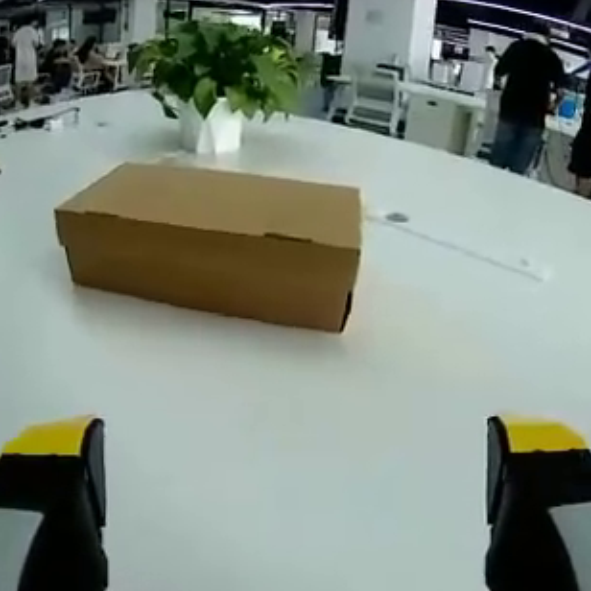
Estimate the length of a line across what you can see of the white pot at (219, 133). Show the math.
Physical size ≈ 13.2 cm
Edges: (181, 129), (241, 126)
Apparent size = √((241 − 181)² + (129 − 126)²) = 60 px
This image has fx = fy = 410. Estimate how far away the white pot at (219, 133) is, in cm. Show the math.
Depth = focal length × physical size / apparent size = 410 × 13.2 / 60 = 90.2 cm
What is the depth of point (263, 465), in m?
0.240
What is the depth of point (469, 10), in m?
5.235
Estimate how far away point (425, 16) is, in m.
5.014
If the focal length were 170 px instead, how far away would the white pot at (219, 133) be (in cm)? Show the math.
Depth = focal length × physical size / apparent size = 170 × 13.2 / 60 = 37.4 cm
